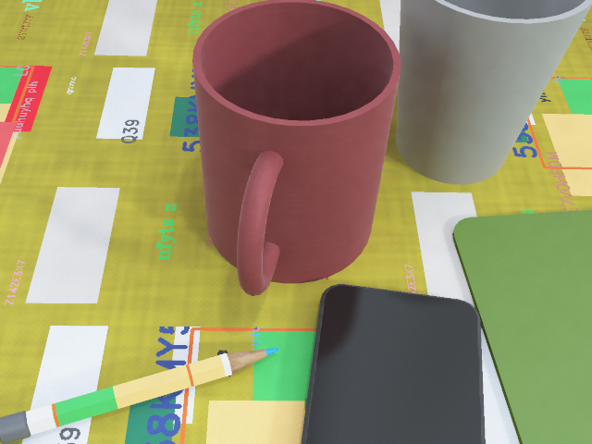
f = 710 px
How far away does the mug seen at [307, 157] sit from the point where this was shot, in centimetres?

27.3cm

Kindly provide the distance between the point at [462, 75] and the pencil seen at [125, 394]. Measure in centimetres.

20.0cm

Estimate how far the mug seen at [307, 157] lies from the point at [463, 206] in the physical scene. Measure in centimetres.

13.0cm

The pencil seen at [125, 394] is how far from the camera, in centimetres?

28.5cm

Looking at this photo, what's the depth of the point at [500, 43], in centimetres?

30.0cm

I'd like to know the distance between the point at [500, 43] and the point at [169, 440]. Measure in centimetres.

21.3cm

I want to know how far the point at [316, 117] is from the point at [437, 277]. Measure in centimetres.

10.0cm

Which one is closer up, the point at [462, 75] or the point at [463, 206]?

The point at [462, 75]

